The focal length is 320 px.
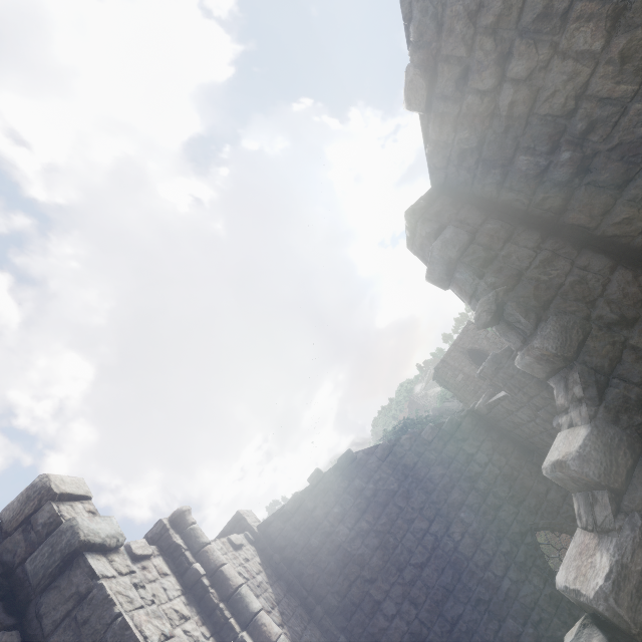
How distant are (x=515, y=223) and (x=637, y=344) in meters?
2.43

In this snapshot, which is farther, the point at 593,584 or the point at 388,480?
the point at 388,480

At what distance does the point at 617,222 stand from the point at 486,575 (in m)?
11.0

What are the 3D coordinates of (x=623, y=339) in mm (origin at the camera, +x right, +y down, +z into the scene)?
(3846, 236, 4082)

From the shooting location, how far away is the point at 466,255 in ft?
16.9

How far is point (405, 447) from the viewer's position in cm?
1234

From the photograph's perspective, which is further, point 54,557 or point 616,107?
point 54,557

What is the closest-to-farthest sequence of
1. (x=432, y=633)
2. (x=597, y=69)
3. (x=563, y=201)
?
(x=597, y=69) → (x=563, y=201) → (x=432, y=633)

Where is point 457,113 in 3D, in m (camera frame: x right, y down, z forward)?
(2.05, -3.10, 4.80)

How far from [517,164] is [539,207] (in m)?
0.78

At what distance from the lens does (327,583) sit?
10656 millimetres

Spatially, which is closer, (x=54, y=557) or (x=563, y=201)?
(x=54, y=557)

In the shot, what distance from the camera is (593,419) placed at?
12.0 ft

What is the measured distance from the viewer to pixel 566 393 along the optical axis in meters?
4.21

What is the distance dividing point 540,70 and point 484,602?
13.2m

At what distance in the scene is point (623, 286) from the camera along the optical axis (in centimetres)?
445

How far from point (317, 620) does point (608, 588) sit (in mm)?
10270

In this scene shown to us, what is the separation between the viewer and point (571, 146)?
4.17 metres

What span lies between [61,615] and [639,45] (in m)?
8.62

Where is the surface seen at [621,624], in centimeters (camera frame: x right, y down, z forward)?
(263, 265, 280)

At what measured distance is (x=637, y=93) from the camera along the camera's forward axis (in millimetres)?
3441

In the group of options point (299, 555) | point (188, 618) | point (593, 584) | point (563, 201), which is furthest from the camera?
point (299, 555)

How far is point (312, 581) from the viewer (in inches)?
424
